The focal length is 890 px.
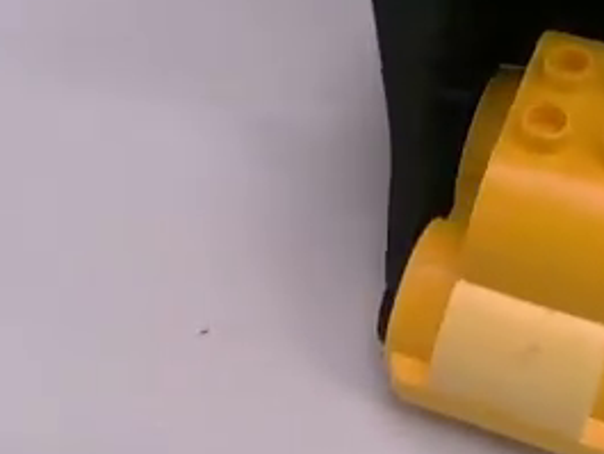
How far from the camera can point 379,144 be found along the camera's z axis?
24.8 centimetres

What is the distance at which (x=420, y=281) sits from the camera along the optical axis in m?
0.184

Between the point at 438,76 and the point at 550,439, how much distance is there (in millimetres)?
79

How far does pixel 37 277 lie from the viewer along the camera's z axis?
0.231 m

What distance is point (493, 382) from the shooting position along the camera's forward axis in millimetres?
175

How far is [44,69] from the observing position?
278mm

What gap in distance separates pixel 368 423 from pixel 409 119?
0.068m

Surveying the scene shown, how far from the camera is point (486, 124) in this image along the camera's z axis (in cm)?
19.8

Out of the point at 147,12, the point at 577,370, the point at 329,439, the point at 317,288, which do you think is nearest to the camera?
the point at 577,370

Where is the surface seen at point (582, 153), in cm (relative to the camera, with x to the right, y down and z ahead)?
(5.2, -1.3, 16.7)

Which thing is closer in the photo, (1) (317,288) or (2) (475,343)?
(2) (475,343)

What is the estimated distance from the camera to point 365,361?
209 mm

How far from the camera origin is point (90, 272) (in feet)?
0.755

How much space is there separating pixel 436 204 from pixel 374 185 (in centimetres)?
4.5

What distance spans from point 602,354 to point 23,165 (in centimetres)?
16.7

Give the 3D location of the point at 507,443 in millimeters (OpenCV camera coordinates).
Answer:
(45, 48, 194)

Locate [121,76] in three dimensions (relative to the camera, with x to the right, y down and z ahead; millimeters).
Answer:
(-54, -45, 273)

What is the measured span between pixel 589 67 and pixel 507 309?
4.9 cm

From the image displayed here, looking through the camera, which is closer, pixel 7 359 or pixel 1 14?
pixel 7 359

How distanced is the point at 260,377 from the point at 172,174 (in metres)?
0.069

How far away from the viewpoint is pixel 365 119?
0.255 m

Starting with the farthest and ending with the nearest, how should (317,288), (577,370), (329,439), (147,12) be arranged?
(147,12) > (317,288) > (329,439) > (577,370)

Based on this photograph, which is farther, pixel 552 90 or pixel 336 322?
pixel 336 322
